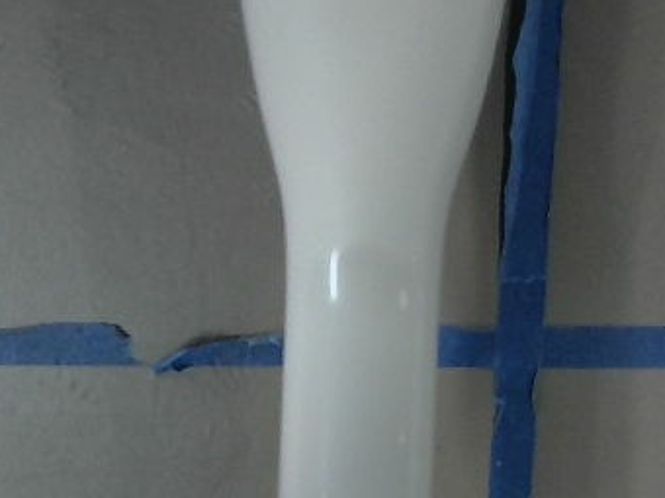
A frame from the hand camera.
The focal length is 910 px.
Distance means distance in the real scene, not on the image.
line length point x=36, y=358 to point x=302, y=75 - 4.1in
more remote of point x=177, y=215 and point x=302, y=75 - point x=177, y=215
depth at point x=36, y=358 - 7.8in
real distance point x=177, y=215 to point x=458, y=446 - 3.1in
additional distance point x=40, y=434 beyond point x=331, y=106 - 3.0in
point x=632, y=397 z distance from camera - 7.6in
